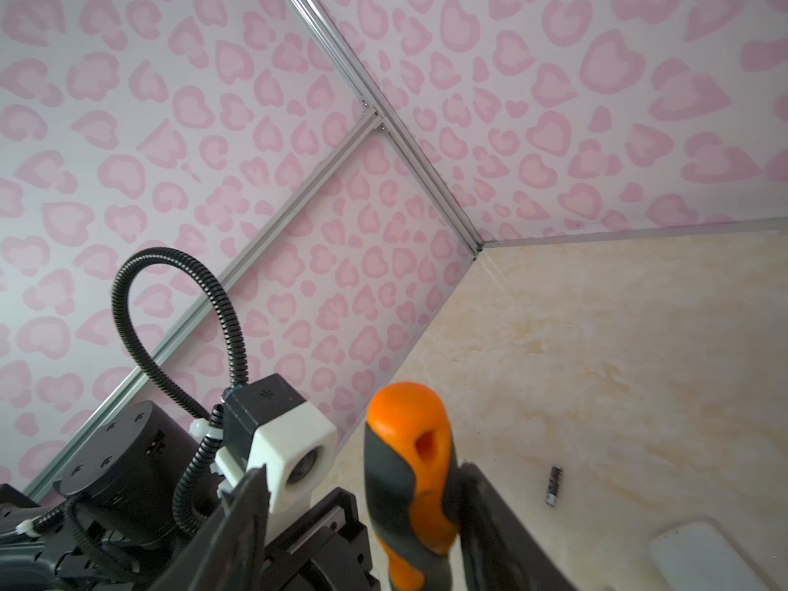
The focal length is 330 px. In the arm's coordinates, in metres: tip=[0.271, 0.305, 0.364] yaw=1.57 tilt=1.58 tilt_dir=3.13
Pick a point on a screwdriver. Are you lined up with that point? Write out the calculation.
Screwdriver: pixel (410, 462)
Spot straight below the gripper: below the picture
Offset right in the picture ≈ 0.024 m
Offset up in the picture ≈ -0.011 m (measured in the arm's xy plane; from this camera angle, the point appears above the landing spot)
Picture right, in the arm's axes = (cos(yaw), sin(yaw)) = (cos(1.57), sin(1.57)) = (0.001, 1.000)
Picture up, in the arm's axes = (-sin(yaw), cos(yaw)) = (-1.000, 0.001)
Move = offset right × picture right + offset up × picture up = 0.024 × (0.001, 1.000) + (-0.011) × (-1.000, 0.001) = (0.011, 0.024) m
New position = tip + move = (0.271, 0.305) + (0.011, 0.024) = (0.282, 0.329) m
Distance to move = √(0.011² + 0.024²) = 0.026 m
Lined up (within 0.02 m)? 0.026 ≥ 0.02, so no
